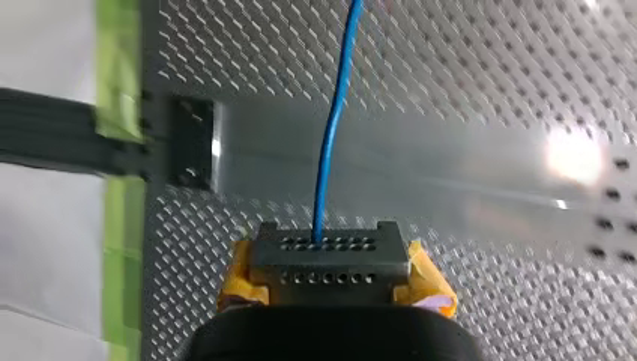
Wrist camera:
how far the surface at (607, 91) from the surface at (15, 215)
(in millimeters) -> Approximately 680 mm.
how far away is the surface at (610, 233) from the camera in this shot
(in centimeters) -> Roughly 46.3 cm from the viewpoint.
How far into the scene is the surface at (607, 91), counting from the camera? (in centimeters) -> The surface at (607, 91) sits about 43.5 cm away.
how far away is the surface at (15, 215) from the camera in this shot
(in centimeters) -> 56.6 cm or so.
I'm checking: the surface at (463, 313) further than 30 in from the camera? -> no
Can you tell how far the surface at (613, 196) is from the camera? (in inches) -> Looks like 17.9 in.
